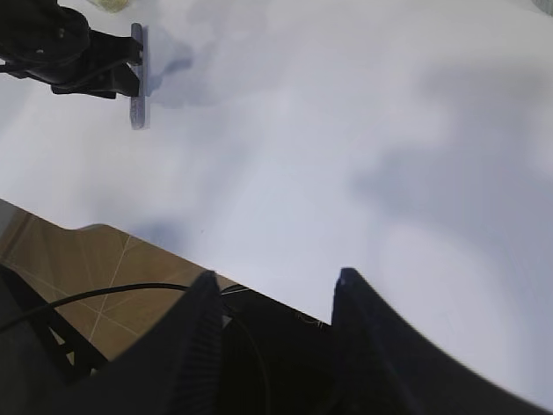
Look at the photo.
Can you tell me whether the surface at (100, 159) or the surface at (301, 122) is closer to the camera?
surface at (301, 122)
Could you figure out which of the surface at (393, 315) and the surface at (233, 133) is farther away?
surface at (233, 133)
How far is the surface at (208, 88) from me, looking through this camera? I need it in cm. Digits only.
48.1
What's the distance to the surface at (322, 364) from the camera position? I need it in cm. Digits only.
75.4
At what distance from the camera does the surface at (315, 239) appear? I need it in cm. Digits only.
41.7
